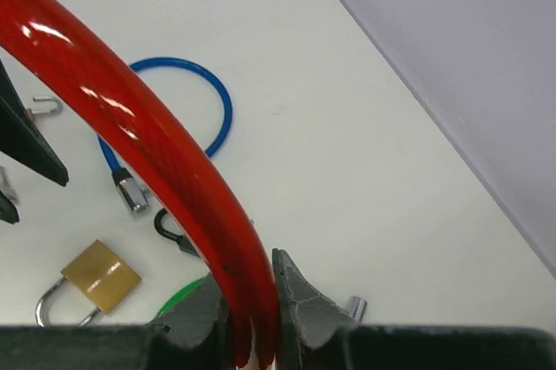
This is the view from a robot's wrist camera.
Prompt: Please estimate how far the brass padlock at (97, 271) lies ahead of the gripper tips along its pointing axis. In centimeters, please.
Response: Approx. 12.3 cm.

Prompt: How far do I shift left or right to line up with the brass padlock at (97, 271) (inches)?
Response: Best guess: 6.7 in to the left.

